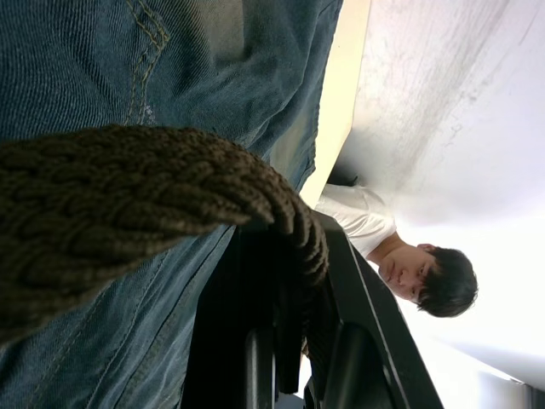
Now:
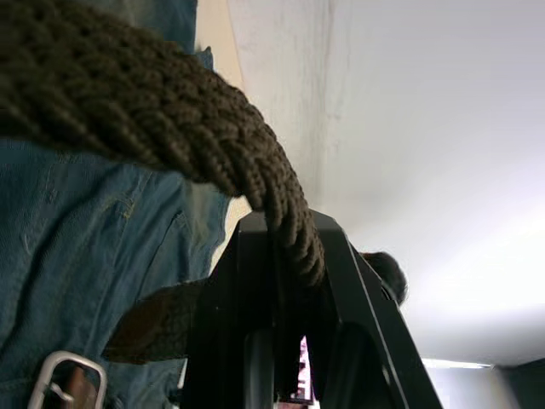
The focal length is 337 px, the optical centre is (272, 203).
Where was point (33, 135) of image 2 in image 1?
on the gripper
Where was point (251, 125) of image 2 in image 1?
on the gripper
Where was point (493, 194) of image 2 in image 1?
out of view
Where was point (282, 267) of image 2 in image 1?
on the gripper
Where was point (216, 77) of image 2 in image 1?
on the gripper
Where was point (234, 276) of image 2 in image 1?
on the gripper
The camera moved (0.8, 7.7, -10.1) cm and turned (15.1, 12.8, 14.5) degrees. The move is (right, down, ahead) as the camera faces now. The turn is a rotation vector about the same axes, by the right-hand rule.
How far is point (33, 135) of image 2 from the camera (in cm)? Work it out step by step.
Match in image 1: it moves with the camera, so can't triangulate
Depth ≈ 4.5 cm
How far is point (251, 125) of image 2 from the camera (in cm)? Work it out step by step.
Match in image 1: it moves with the camera, so can't triangulate
Depth ≈ 6.1 cm
